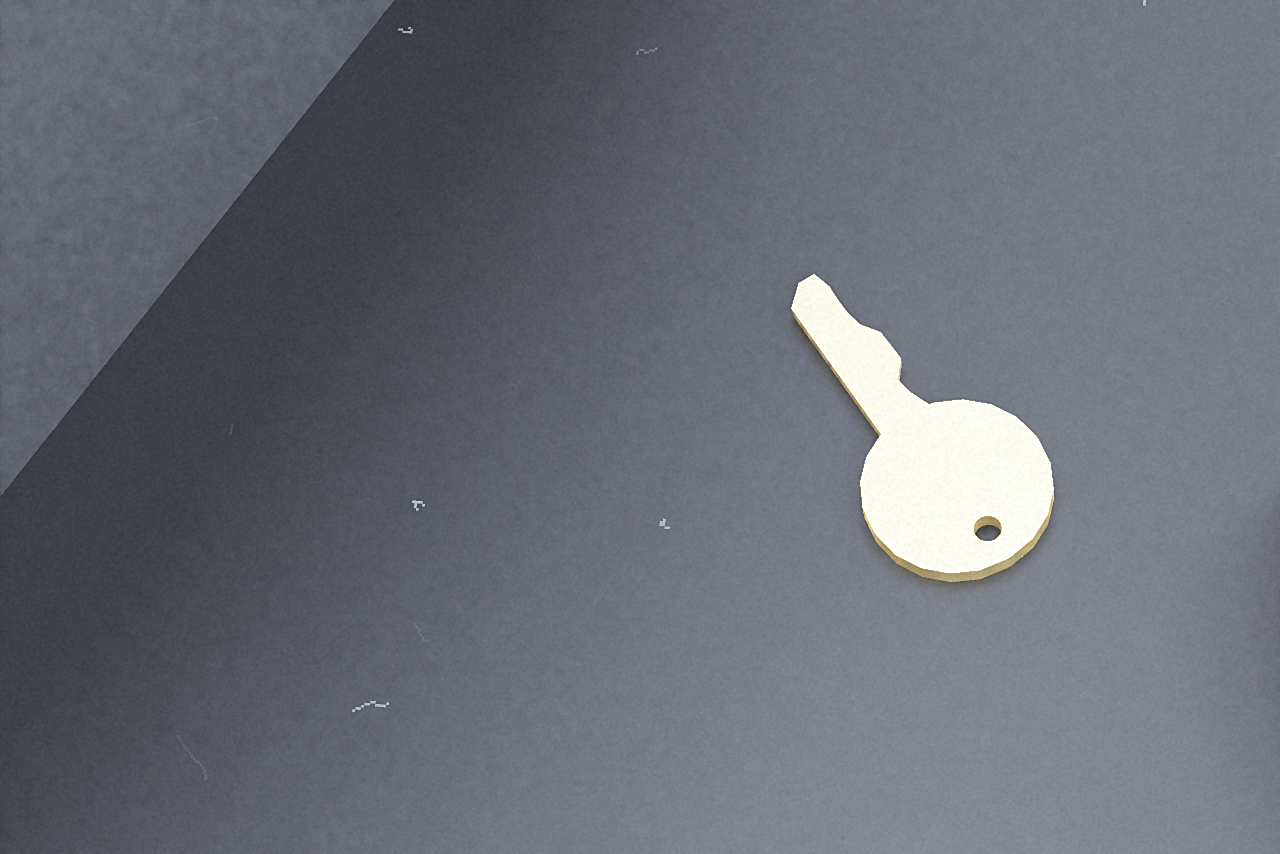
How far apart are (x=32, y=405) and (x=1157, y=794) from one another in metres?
0.171

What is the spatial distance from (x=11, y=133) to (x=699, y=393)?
0.106 metres

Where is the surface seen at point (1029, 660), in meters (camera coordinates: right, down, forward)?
(0.054, 0.032, 0.489)

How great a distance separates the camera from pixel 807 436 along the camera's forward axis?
51.0 cm

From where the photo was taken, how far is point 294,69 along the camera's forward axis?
1.762 feet

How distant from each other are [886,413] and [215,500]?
3.87 inches

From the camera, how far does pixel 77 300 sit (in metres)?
0.515

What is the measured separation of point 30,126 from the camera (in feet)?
1.584

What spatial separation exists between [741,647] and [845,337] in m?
0.049

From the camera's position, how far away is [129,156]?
50.8cm

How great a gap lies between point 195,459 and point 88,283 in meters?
0.030

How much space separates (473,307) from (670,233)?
0.031 metres

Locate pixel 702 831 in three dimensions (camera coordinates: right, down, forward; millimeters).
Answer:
(9, 55, 484)

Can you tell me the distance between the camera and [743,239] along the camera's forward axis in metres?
0.526

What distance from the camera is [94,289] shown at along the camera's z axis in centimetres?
51.7

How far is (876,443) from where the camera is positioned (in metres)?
0.504

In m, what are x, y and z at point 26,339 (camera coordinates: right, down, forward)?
(-0.088, -0.012, 0.508)

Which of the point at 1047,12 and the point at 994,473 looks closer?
the point at 994,473

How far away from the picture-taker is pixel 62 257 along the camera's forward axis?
1.659ft
